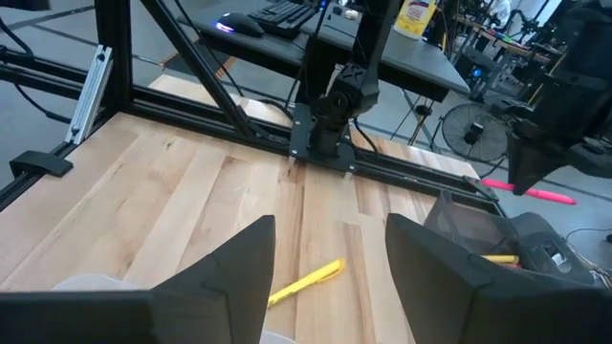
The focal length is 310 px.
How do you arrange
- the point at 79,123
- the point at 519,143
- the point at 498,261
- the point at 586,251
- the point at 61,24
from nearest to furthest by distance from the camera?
1. the point at 519,143
2. the point at 79,123
3. the point at 498,261
4. the point at 586,251
5. the point at 61,24

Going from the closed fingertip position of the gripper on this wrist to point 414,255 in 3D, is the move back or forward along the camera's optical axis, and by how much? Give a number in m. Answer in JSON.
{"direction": "back", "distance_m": 0.026}

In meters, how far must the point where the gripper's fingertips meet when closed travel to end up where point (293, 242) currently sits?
0.318

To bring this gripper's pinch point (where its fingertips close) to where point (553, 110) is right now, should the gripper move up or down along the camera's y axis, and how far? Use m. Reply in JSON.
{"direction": "up", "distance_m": 0.089}

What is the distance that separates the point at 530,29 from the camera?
427.4 centimetres

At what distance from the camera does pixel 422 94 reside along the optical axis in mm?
827

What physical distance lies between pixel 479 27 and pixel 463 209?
18.059 ft

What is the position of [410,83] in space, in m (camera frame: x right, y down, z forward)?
(0.283, -0.238, 0.813)

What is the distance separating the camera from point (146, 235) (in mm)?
359

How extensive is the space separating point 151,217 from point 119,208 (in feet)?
0.131

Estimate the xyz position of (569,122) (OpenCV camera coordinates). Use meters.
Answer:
(0.287, -0.055, 0.331)

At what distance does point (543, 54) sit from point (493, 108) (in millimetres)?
4583

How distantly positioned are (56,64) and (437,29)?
1.160 metres

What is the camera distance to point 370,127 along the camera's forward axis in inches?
104.70

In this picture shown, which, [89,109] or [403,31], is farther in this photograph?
[403,31]

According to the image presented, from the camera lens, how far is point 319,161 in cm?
54.5

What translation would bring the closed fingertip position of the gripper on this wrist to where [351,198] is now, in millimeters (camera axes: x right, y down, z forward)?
(71, 23, 418)

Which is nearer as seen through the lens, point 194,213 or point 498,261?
point 194,213

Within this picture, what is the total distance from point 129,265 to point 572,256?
0.592 m

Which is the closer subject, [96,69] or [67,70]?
[96,69]

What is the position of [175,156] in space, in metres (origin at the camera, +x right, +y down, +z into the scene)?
(-0.199, -0.028, 0.481)

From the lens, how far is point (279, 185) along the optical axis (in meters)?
0.499

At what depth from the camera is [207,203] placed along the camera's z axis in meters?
0.426

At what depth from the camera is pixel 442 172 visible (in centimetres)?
66.8

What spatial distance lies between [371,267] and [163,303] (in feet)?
1.374

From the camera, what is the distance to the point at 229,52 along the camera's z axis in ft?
2.749

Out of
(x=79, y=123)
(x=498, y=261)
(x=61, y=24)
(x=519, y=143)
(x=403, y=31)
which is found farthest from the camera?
(x=61, y=24)
